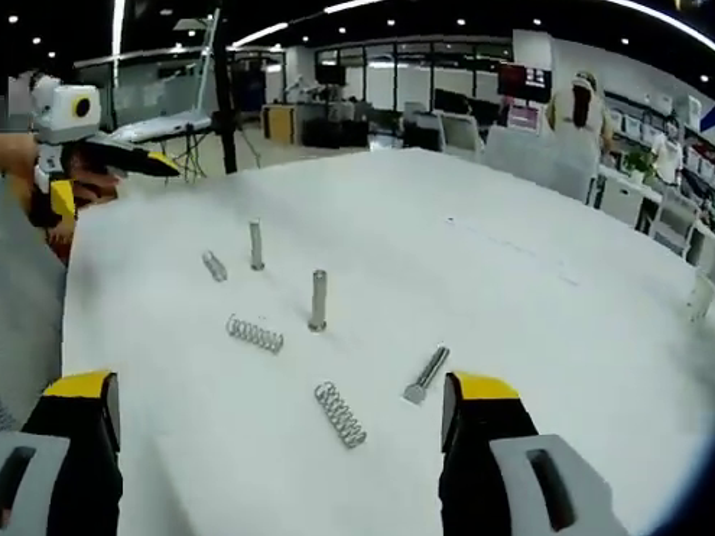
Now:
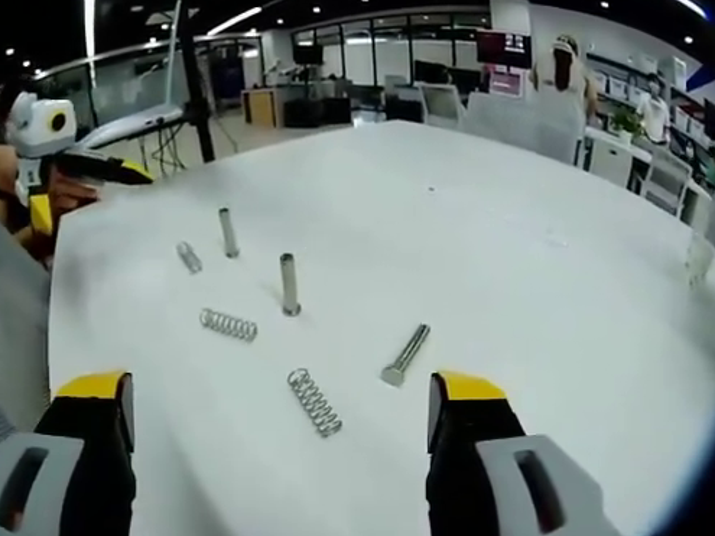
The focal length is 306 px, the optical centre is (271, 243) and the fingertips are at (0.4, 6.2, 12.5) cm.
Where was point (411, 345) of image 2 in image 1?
[431, 366]
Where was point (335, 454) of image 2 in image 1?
[357, 466]
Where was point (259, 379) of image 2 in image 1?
[284, 390]
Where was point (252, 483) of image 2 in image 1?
[277, 493]
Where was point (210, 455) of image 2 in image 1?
[233, 463]
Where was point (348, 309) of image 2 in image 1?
[372, 328]
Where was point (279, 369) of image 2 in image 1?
[305, 381]
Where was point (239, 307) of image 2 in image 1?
[265, 318]
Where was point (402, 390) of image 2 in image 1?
[422, 408]
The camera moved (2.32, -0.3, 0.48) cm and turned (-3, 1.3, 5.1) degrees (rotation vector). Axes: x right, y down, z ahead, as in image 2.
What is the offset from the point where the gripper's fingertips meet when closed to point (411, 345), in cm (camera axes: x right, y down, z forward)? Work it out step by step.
Match in image 1: (431, 366)
Lens distortion: too large to triangulate
Depth ~ 20.8 cm
Right of the camera ~ 10.8 cm
Down from the camera ~ 7.9 cm
Offset = (right, down, depth) - fingertips = (10.8, 7.9, 20.8) - (0.4, 6.2, 12.5) = (10.4, 1.7, 8.3) cm
If I closed now, would that point be between the fingertips? no
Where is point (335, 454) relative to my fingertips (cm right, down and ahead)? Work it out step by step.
Match in image 1: (357, 466)
Lens distortion: too large to triangulate
Depth ~ 15.1 cm
Right of the camera ~ 3.9 cm
Down from the camera ~ 12.9 cm
Offset = (right, down, depth) - fingertips = (3.9, 12.9, 15.1) - (0.4, 6.2, 12.5) = (3.5, 6.7, 2.6) cm
If I closed now, would that point be between the fingertips? no
